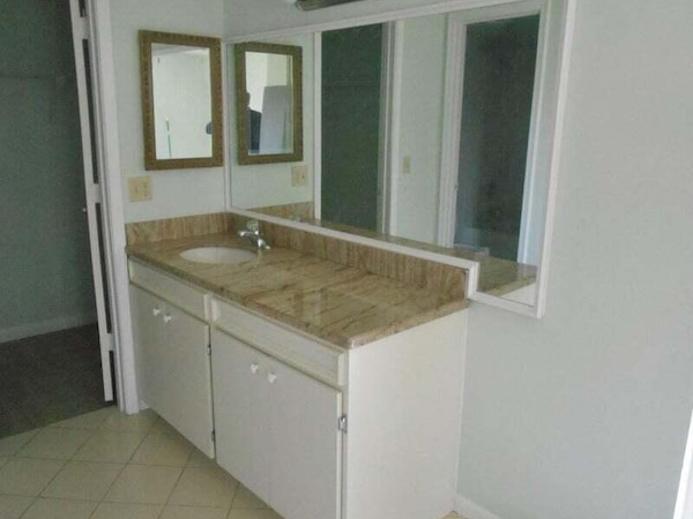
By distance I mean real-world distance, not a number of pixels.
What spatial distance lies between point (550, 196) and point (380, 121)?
75 centimetres

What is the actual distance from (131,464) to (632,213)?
2.10 meters

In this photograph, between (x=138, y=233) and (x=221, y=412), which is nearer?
(x=221, y=412)

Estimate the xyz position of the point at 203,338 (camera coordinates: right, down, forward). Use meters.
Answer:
(-0.53, 0.29, 2.16)

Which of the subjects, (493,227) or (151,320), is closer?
(493,227)

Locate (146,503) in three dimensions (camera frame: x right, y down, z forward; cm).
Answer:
(-75, 91, 216)

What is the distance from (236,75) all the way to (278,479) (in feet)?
5.93

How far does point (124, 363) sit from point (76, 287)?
1378 millimetres

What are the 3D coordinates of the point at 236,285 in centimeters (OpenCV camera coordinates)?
(-39, 9, 202)

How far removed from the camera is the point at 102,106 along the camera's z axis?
7.96 feet

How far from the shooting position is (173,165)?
2.66m

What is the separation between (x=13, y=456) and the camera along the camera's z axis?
2436 millimetres

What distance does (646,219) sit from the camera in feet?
4.83

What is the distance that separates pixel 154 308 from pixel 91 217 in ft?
1.74

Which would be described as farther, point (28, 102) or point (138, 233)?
point (28, 102)

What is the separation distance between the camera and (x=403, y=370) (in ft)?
5.74

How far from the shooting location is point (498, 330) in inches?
73.0

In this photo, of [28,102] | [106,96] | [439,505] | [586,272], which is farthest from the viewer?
[28,102]

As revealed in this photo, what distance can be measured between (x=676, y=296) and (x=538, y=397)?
0.53 meters

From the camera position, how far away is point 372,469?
1.74 metres

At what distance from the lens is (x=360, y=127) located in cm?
223

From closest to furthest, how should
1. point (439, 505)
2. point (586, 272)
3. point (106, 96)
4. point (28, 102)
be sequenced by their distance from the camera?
point (586, 272), point (439, 505), point (106, 96), point (28, 102)

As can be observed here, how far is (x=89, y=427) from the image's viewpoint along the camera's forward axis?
8.75 ft
